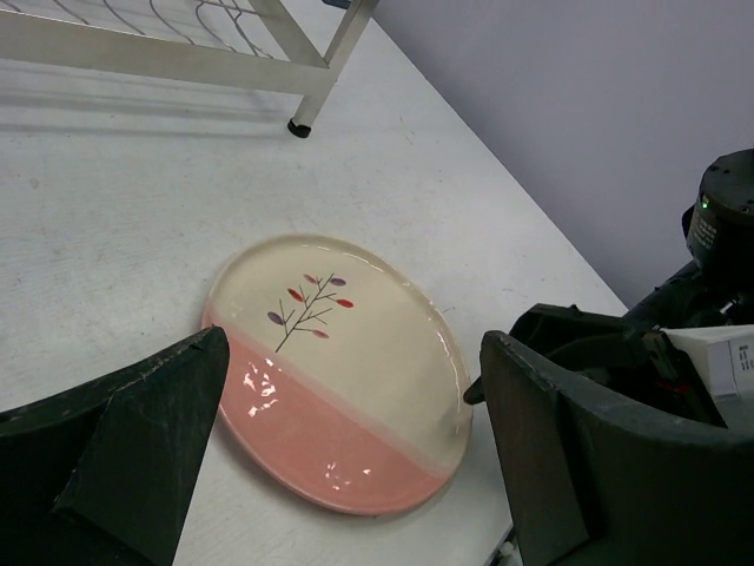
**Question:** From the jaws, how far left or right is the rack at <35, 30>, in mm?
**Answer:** Left by 185 mm

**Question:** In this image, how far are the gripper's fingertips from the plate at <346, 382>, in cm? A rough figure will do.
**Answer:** About 18 cm

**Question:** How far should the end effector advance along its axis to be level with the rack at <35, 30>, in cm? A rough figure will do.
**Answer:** About 20 cm

